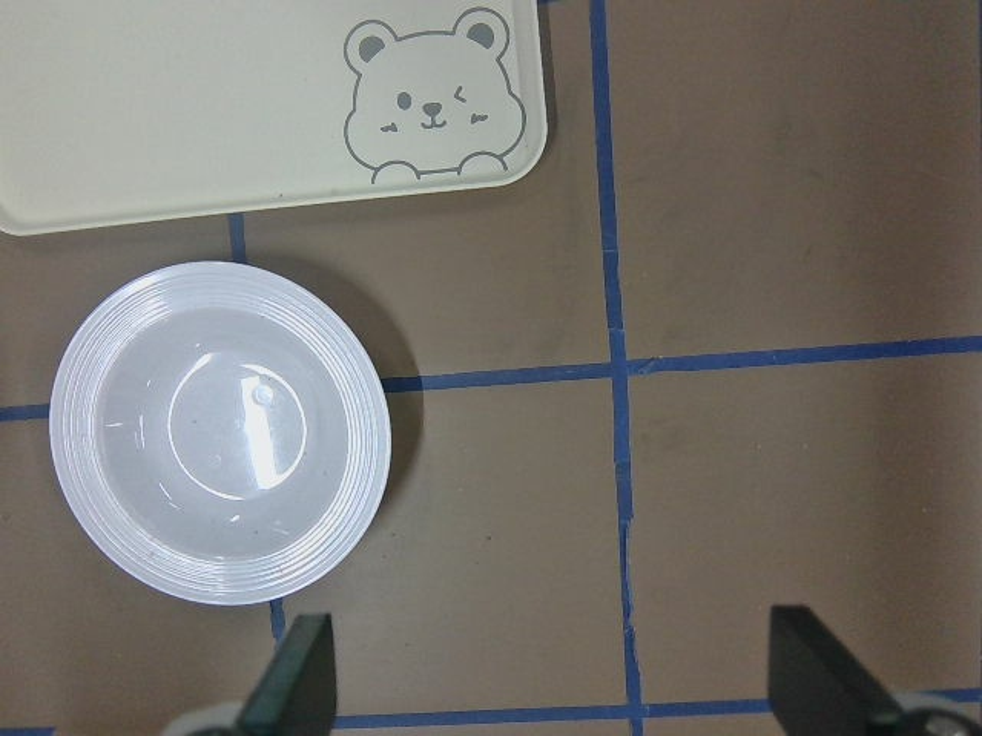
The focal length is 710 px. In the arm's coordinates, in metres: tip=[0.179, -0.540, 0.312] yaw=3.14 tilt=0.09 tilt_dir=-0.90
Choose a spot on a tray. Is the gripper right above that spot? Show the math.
Tray: at (178, 108)
Going straight down, the gripper lands at: (539, 433)
Error right in the picture ≈ -0.229 m
Error up in the picture ≈ 0.218 m
Picture right, in the arm's axes = (cos(yaw), sin(yaw)) = (cos(3.14), sin(3.14)) = (-1.000, 0.002)
Picture up, in the arm's axes = (-sin(yaw), cos(yaw)) = (-0.002, -1.000)
Move = error right · picture right + error up · picture up = -0.229 · (-1.000, 0.002) + 0.218 · (-0.002, -1.000) = (0.229, -0.218) m
Target = tip + move = (0.179, -0.540) + (0.229, -0.218) = (0.408, -0.758) m
Distance to move = √(0.229² + (-0.218)²) = 0.316 m
Lined up (within 0.02 m)? 0.316 ≥ 0.02, so no
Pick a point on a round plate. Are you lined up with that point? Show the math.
Round plate: at (223, 443)
Going straight down, the gripper lands at: (539, 433)
Error right in the picture ≈ -0.215 m
Error up in the picture ≈ -0.003 m
Picture right, in the arm's axes = (cos(yaw), sin(yaw)) = (cos(3.14), sin(3.14)) = (-1.000, 0.002)
Picture up, in the arm's axes = (-sin(yaw), cos(yaw)) = (-0.002, -1.000)
Move = error right · picture right + error up · picture up = -0.215 · (-1.000, 0.002) + (-0.003) · (-0.002, -1.000) = (0.215, 0.003) m
Target = tip + move = (0.179, -0.540) + (0.215, 0.003) = (0.394, -0.537) m
Distance to move = √(0.215² + 0.003²) = 0.215 m
Lined up (within 0.02 m)? 0.215 ≥ 0.02, so no
